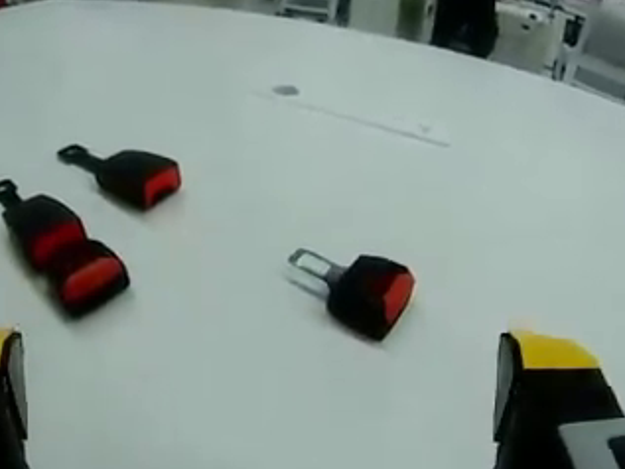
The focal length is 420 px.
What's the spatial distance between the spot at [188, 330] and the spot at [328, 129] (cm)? 37.2
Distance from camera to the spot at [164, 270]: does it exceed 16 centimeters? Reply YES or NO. YES
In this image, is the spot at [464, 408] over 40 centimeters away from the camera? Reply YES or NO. NO
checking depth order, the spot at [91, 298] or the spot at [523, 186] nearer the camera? spot at [91, 298]
